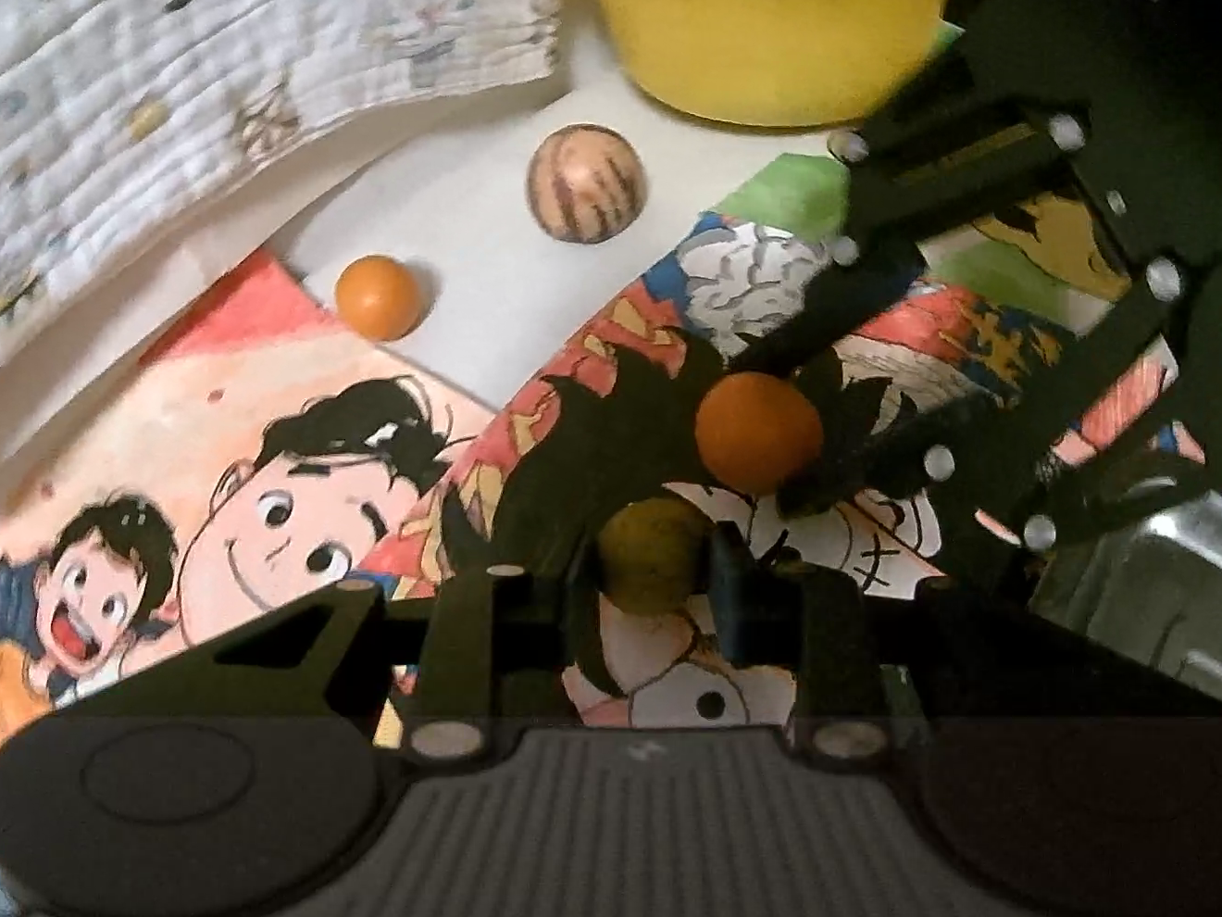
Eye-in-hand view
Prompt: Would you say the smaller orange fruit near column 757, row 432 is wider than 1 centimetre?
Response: yes

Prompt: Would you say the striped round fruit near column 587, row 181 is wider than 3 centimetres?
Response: yes

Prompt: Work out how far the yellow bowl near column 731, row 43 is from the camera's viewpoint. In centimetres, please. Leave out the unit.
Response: 27.1

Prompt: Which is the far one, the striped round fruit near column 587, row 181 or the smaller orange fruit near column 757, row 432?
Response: striped round fruit

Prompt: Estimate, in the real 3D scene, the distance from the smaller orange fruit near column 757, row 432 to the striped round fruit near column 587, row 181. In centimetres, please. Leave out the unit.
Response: 13.8

